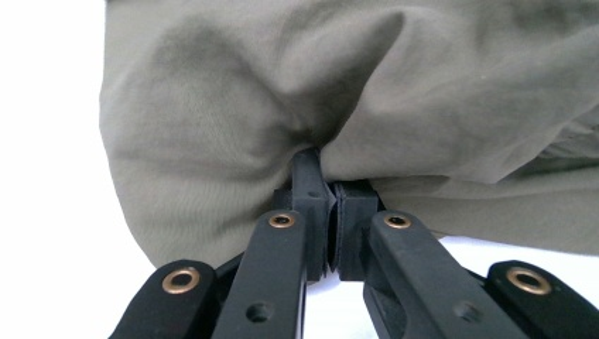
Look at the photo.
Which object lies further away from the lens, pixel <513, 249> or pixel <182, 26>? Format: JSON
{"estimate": "pixel <513, 249>"}

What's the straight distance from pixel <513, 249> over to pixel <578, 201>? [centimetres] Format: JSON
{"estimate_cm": 2.8}

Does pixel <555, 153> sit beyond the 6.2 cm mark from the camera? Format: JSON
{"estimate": true}

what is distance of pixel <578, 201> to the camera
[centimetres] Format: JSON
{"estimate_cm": 11.1}

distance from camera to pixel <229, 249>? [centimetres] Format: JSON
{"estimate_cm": 11.0}

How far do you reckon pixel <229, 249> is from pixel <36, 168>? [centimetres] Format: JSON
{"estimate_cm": 11.8}

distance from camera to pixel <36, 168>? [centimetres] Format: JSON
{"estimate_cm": 15.2}

